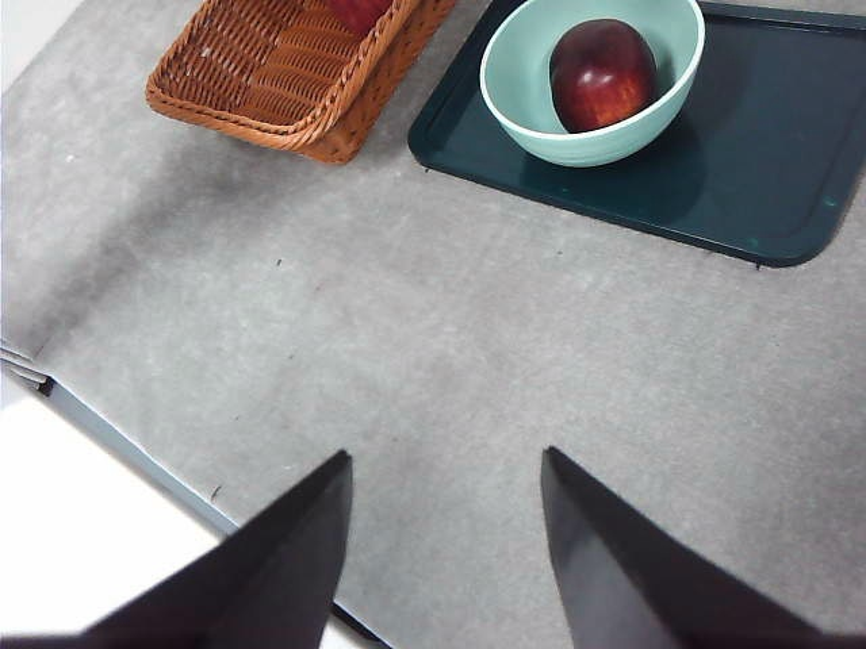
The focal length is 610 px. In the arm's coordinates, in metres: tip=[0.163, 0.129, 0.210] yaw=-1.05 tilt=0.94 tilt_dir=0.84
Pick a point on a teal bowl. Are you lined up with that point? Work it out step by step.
Teal bowl: pixel (516, 81)
Where the gripper would land if lowered vertically: (603, 578)
Error right in the image ≈ -0.014 m
Error up in the image ≈ 0.278 m
Image right, in the arm's axes = (cos(yaw), sin(yaw)) = (cos(-1.05), sin(-1.05)) = (0.498, -0.867)
Image up, in the arm's axes = (-sin(yaw), cos(yaw)) = (0.867, 0.498)
Move = error right × image right + error up × image up = -0.014 × (0.498, -0.867) + 0.278 × (0.867, 0.498) = (0.234, 0.151) m
Goal = tip + move = (0.163, 0.129) + (0.234, 0.151) = (0.397, 0.280) m
Distance to move = √(0.234² + 0.151²) = 0.278 m
Lined up (within 0.02 m)? 0.278 ≥ 0.02, so no
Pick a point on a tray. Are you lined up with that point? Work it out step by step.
Tray: pixel (750, 176)
Where the gripper would land if lowered vertically: (603, 578)
Error right in the image ≈ 0.101 m
Error up in the image ≈ 0.197 m
Image right, in the arm's axes = (cos(yaw), sin(yaw)) = (cos(-1.05), sin(-1.05)) = (0.498, -0.867)
Image up, in the arm's axes = (-sin(yaw), cos(yaw)) = (0.867, 0.498)
Move = error right × image right + error up × image up = 0.101 × (0.498, -0.867) + 0.197 × (0.867, 0.498) = (0.221, 0.011) m
Goal = tip + move = (0.163, 0.129) + (0.221, 0.011) = (0.384, 0.140) m
Distance to move = √(0.221² + 0.011²) = 0.221 m
Lined up (within 0.02 m)? 0.221 ≥ 0.02, so no
